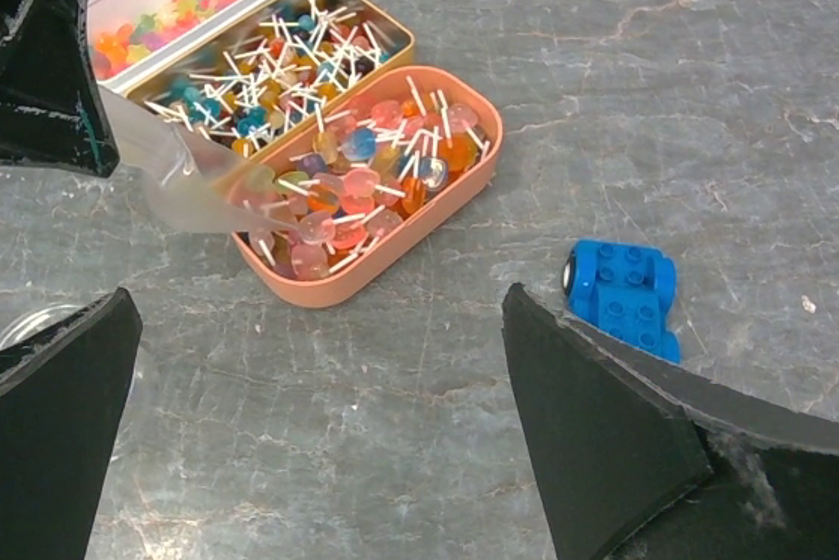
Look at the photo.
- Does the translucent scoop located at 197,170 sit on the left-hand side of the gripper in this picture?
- yes
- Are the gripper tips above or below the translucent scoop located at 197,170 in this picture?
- In the picture, the gripper tips are below the translucent scoop located at 197,170.
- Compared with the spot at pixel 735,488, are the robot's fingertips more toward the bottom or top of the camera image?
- The robot's fingertips are closer to the top edge than the spot at pixel 735,488.
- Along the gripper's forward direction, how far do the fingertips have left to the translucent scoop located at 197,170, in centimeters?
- 15.0cm or so.
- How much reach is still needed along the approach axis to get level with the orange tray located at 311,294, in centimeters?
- 13.4cm.
